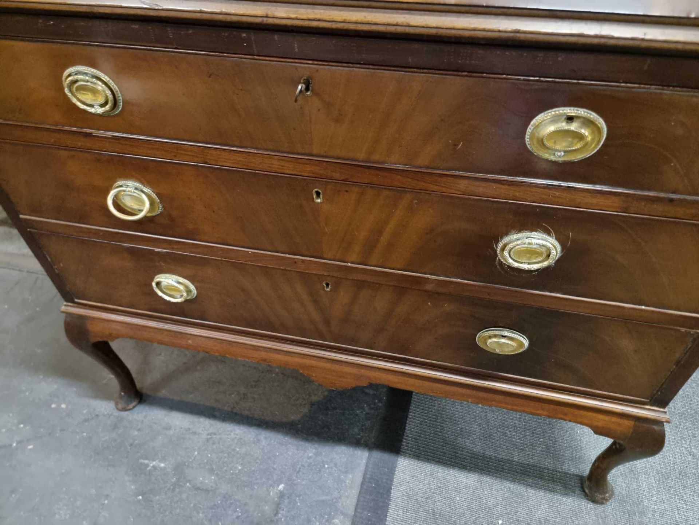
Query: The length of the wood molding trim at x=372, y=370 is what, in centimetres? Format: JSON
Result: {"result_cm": 96.7}
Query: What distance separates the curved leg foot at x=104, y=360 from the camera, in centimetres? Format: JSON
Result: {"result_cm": 120.9}
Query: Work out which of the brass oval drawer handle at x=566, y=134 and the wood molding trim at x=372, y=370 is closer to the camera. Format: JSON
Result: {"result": "brass oval drawer handle"}
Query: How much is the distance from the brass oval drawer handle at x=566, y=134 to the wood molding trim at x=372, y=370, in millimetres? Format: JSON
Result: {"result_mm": 485}
